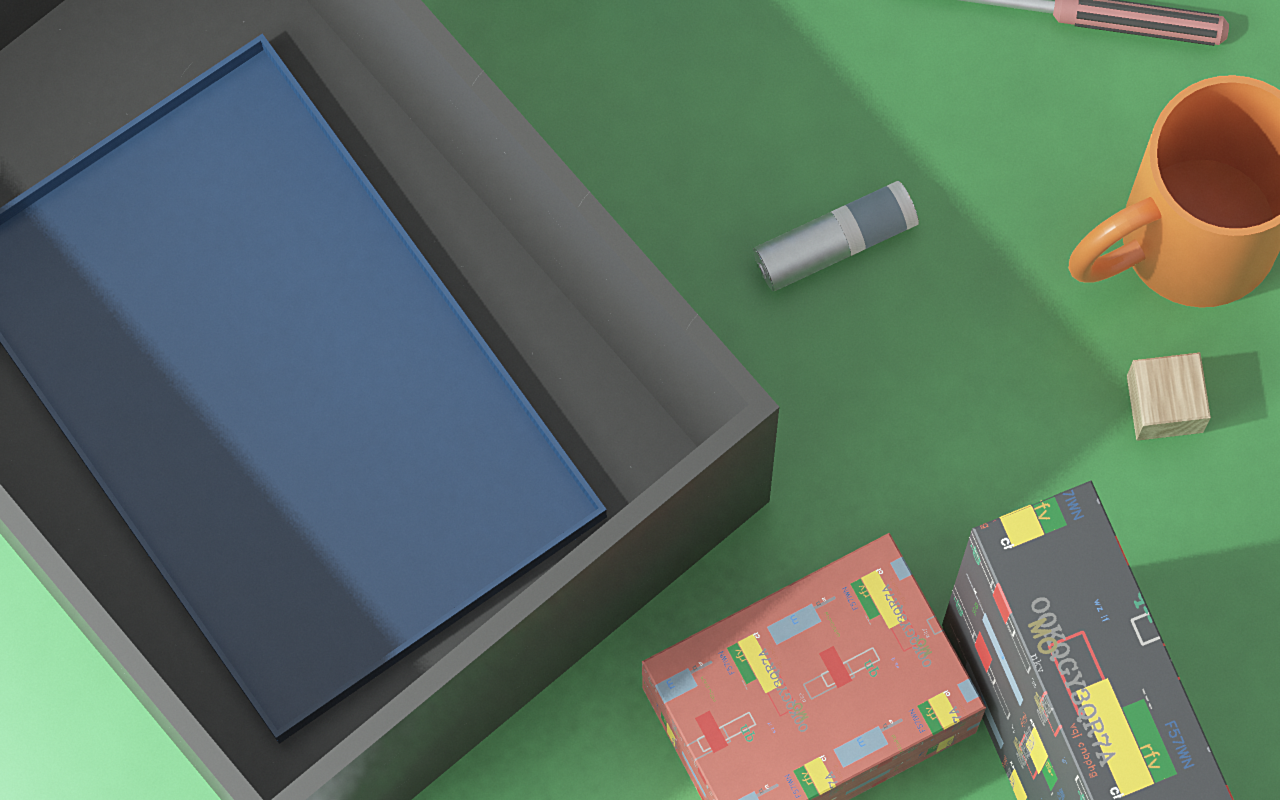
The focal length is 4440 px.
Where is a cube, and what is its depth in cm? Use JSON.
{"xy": [1168, 396], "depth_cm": 187.9}
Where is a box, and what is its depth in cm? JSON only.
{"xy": [816, 686], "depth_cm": 181.5}
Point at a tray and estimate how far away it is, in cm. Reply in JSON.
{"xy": [277, 389], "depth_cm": 190.6}
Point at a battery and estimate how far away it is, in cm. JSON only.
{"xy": [835, 236], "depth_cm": 190.6}
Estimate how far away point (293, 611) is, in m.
1.883
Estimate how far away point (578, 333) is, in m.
1.914
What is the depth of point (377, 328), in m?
1.912
